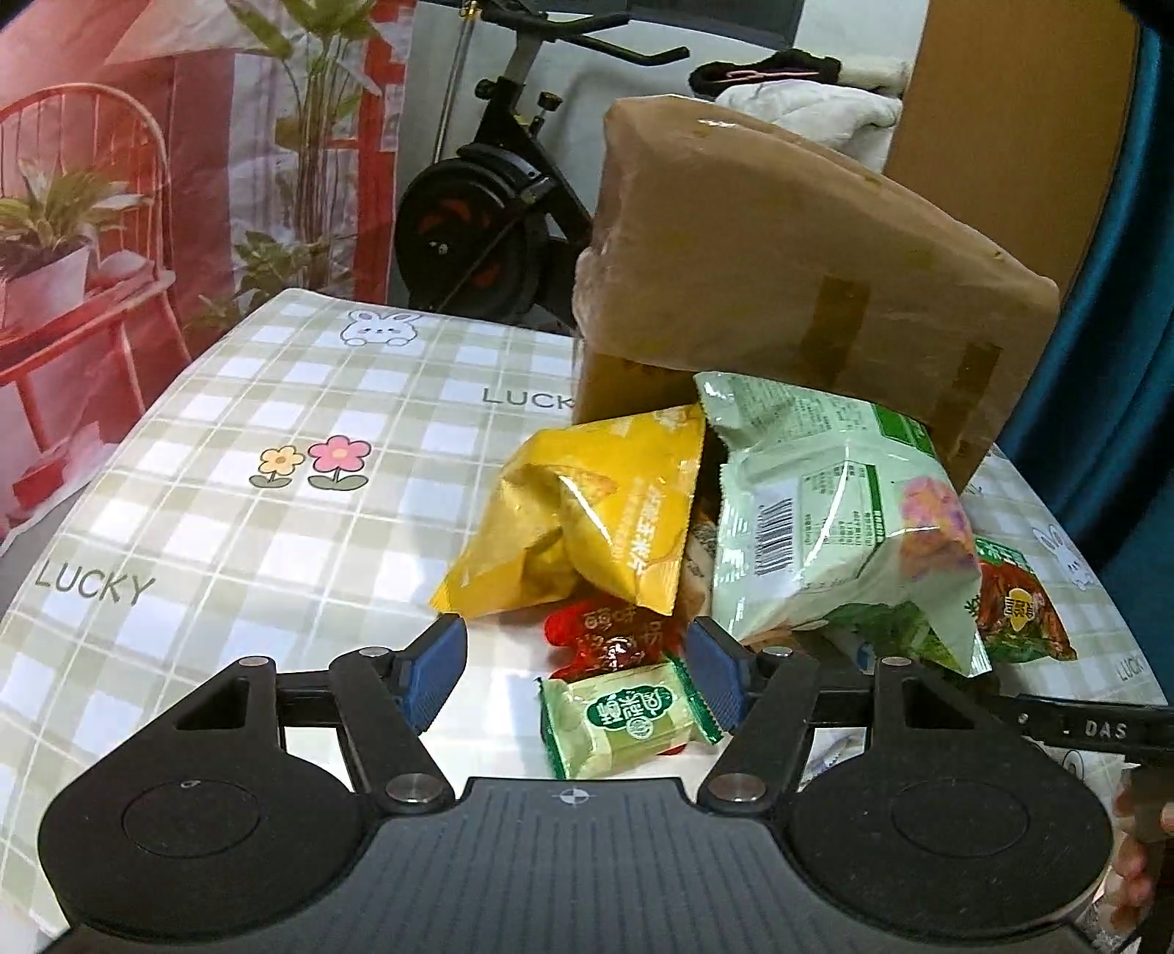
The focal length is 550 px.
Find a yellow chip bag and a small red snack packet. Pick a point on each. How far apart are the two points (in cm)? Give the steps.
Yellow chip bag: pixel (588, 501), depth ≈ 23.5 cm
Small red snack packet: pixel (609, 634), depth ≈ 25.1 cm
Offset in the image plane ≈ 6.3 cm
Depth offset = 25.1 − 23.5 = 1.6 cm
Distance = √(offset in the image plane² + depth offset²) = √(6.3² + 1.6²) = 6.5 cm
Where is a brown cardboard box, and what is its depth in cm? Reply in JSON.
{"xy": [748, 249], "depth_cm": 24.4}
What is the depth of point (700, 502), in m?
0.26
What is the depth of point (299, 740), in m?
0.19
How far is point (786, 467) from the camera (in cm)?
22.5
